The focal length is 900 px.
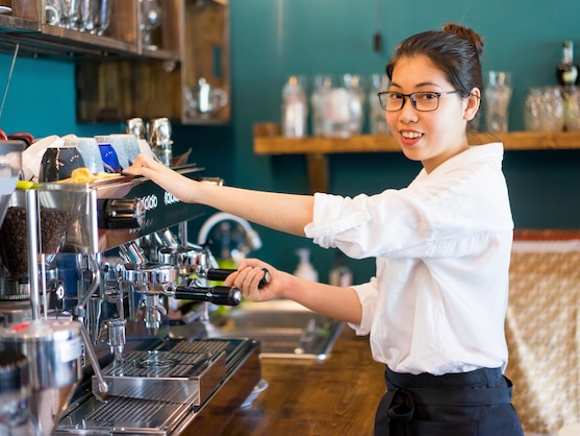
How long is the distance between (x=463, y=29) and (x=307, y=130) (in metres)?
1.68

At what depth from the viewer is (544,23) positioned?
3215 millimetres

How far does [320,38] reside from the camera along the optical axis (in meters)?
3.41

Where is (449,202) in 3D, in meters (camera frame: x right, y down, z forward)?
(0.27, -0.03, 1.53)

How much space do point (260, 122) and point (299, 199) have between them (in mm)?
2003

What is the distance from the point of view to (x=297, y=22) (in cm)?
343

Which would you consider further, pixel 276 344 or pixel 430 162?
pixel 276 344

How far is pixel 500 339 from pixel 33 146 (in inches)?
36.0

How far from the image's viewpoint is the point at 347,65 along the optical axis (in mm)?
3393

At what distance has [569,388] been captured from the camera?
105 inches

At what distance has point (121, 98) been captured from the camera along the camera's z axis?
2894 millimetres

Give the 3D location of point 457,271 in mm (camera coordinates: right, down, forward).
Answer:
(300, 96, 1615)

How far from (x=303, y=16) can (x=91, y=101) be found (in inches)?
39.0

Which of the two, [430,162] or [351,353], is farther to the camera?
[351,353]

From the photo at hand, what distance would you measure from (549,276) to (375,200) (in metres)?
1.42

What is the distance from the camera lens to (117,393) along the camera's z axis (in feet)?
5.50

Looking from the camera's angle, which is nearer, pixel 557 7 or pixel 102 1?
pixel 102 1

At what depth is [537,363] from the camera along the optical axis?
8.90ft

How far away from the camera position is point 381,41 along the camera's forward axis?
3343 mm

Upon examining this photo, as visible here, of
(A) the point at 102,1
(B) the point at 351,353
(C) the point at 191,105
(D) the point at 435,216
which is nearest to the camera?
(D) the point at 435,216

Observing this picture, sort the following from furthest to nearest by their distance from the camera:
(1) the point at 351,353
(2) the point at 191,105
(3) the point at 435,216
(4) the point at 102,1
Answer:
(2) the point at 191,105
(1) the point at 351,353
(4) the point at 102,1
(3) the point at 435,216

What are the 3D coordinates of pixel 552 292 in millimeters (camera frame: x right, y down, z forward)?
(796, 226, 2734)

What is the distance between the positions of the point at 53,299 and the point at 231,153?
212cm
